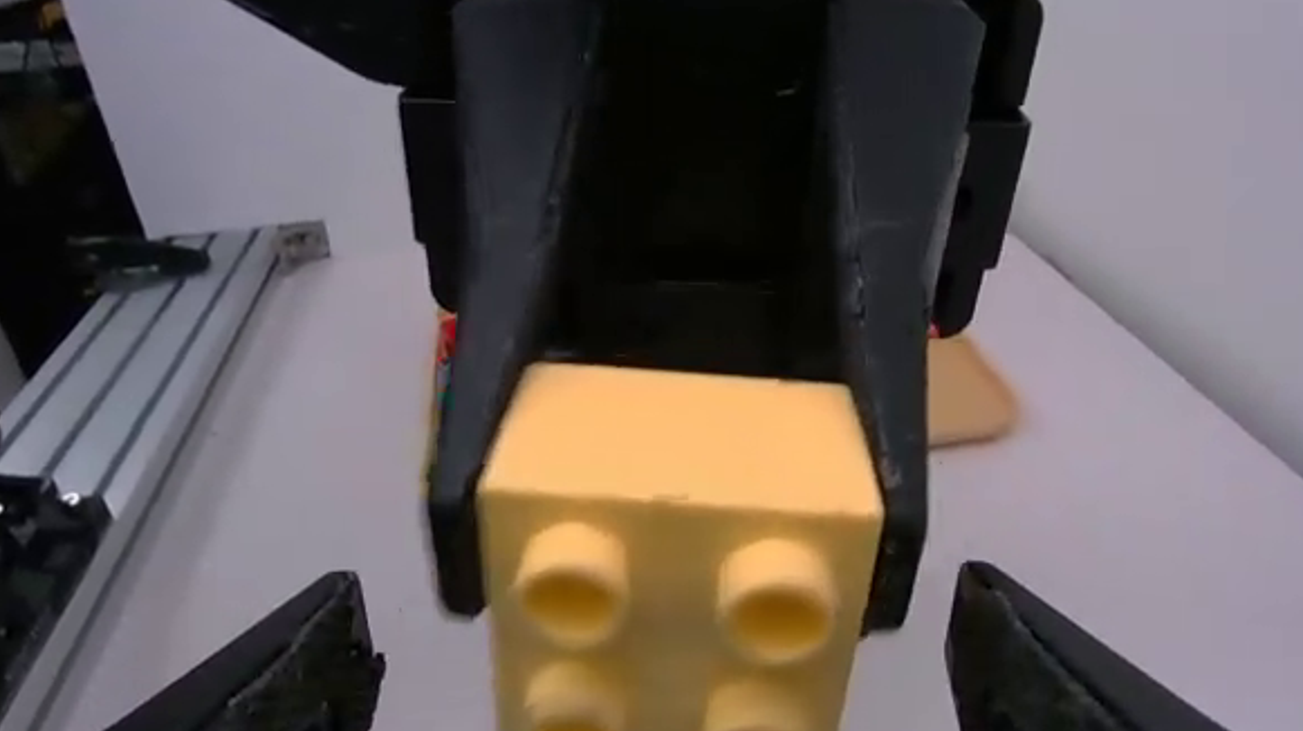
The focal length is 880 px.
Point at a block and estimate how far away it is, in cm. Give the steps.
Position in the image: (680, 525)
Edge pixels: (484, 561), (866, 592)
Apparent size = √((866 − 484)² + (592 − 561)²) = 383 px
Real size ≈ 3.0 cm
Distance = focal length × real size ÷ apparent size = 880 × 3.0 ÷ 383 = 6.9 cm
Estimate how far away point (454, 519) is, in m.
0.071
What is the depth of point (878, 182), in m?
0.095
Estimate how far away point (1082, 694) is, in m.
0.066
